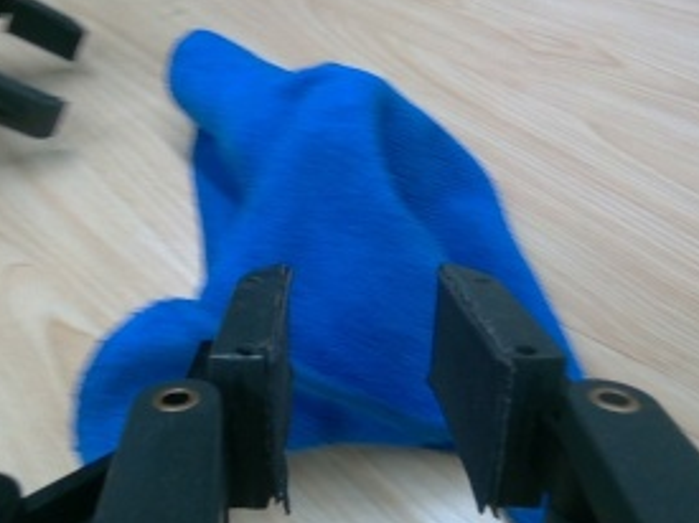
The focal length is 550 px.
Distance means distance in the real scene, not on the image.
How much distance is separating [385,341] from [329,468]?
42mm

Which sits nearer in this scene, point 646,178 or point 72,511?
point 72,511

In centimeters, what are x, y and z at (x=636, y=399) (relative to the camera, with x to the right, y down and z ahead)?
(3.5, 1.7, 6.9)

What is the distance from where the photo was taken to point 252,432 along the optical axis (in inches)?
2.89

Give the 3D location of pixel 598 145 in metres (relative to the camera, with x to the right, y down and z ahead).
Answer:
(0.108, -0.050, 0.249)

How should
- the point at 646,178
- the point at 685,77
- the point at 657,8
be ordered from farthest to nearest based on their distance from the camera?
1. the point at 657,8
2. the point at 685,77
3. the point at 646,178

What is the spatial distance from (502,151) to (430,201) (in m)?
0.065

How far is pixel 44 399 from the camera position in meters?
0.188

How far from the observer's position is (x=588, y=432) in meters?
0.063

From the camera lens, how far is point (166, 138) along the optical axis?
0.918 feet

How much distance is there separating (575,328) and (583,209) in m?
0.058

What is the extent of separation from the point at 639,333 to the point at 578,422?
140mm

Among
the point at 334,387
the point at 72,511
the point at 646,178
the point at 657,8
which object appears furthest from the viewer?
the point at 657,8

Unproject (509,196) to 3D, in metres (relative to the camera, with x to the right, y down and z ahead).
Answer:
(0.066, -0.027, 0.233)

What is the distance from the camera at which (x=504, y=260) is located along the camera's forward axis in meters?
0.196

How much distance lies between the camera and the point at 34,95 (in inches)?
9.89

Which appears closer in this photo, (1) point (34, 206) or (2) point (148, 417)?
(2) point (148, 417)

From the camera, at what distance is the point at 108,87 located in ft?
1.038

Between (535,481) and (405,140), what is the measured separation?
0.149m

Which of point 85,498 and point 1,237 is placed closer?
point 85,498

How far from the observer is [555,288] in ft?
0.663

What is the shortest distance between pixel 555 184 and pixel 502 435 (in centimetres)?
18.2

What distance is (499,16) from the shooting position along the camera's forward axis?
0.326 meters
